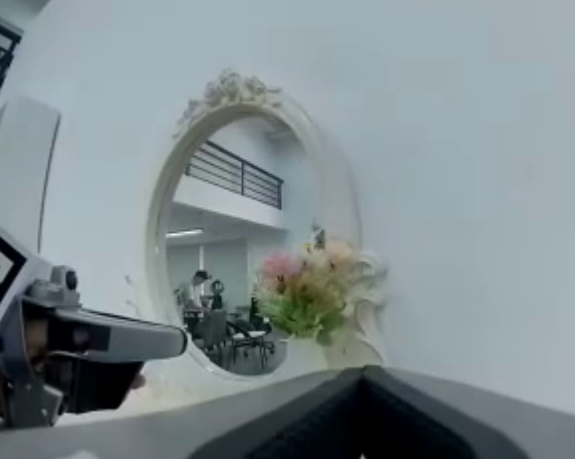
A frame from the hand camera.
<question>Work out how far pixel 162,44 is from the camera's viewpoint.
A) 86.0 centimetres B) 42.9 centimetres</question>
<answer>A) 86.0 centimetres</answer>
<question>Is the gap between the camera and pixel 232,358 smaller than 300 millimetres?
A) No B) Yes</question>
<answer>A) No</answer>
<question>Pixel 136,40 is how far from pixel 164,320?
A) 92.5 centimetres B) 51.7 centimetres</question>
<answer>A) 92.5 centimetres</answer>
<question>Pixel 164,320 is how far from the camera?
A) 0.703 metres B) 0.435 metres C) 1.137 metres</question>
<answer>A) 0.703 metres</answer>
